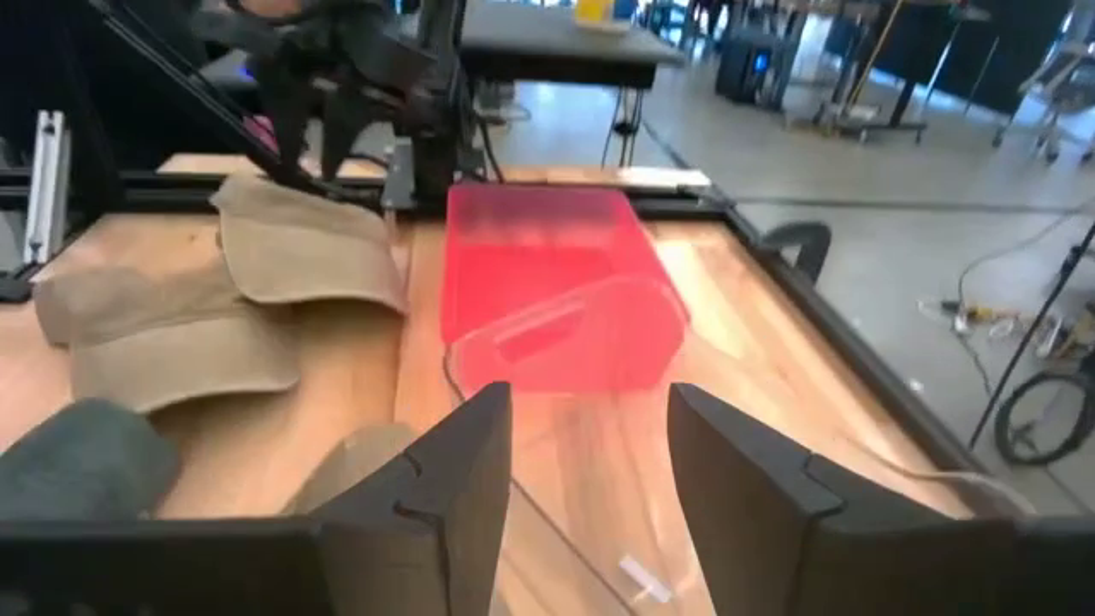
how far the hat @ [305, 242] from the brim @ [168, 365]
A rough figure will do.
about 14 cm
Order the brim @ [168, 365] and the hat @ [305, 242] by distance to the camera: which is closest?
the brim
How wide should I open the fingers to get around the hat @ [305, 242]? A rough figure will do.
about 13 cm
